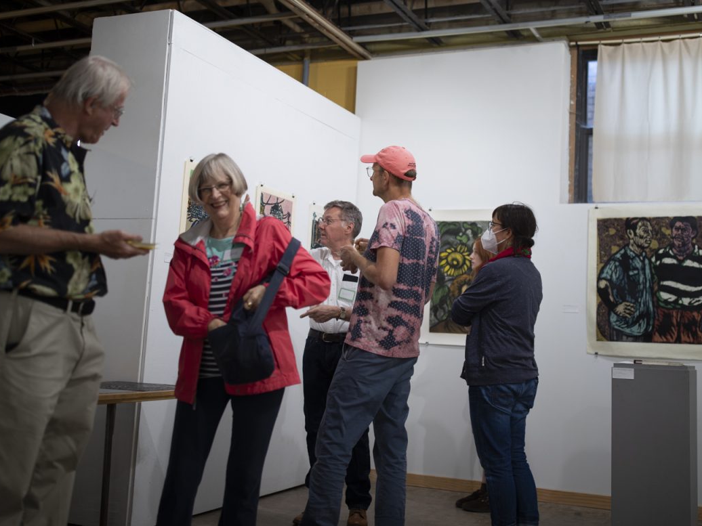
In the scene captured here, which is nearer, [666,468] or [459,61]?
[666,468]

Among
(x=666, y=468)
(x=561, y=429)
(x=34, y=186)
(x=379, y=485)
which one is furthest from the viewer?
(x=561, y=429)

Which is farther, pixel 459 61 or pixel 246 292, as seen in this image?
pixel 459 61

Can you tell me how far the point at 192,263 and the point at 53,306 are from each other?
0.60 m

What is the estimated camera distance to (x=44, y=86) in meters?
7.86

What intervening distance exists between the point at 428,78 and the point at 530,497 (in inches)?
145

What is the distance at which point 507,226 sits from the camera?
3723 mm

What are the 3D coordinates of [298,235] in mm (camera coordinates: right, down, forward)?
(-365, -193, 5328)

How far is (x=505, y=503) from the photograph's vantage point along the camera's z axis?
3.41 meters

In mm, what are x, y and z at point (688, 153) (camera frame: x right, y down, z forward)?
(2400, -781, 5491)

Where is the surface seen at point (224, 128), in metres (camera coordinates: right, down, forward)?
(-0.74, -0.79, 4.51)

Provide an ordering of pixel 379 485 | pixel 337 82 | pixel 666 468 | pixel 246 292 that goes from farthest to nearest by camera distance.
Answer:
pixel 337 82
pixel 666 468
pixel 379 485
pixel 246 292

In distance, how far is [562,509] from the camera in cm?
519

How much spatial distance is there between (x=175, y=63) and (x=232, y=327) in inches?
85.8

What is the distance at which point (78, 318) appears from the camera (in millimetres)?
2107

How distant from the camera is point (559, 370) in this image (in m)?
5.50

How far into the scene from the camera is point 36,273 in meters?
2.00

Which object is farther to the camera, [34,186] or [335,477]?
[335,477]

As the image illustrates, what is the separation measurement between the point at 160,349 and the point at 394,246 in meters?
1.66

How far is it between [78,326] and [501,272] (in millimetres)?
2065

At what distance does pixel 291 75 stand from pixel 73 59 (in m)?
2.16

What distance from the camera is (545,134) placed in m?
5.74

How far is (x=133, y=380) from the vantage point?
3.90m
